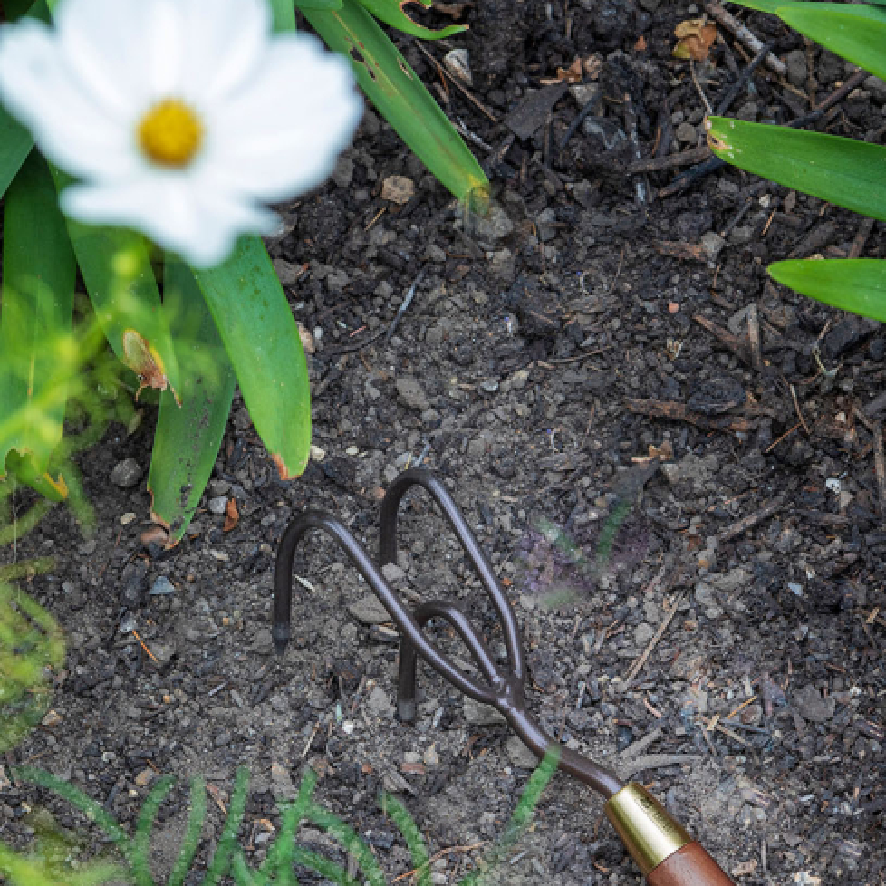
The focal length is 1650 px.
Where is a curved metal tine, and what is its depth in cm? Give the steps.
Location: (377, 589)
Endpoints: (279, 539), (493, 696)
Apparent size = √((493 - 279)² + (696 - 539)²) = 265 px
Physical size ≈ 10.1 cm
Distance from the camera = focal length · physical size / apparent size = 1650 · 10.1 / 265 = 62.9 cm
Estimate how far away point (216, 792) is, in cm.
69.8
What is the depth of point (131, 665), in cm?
70.9
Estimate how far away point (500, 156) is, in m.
0.734
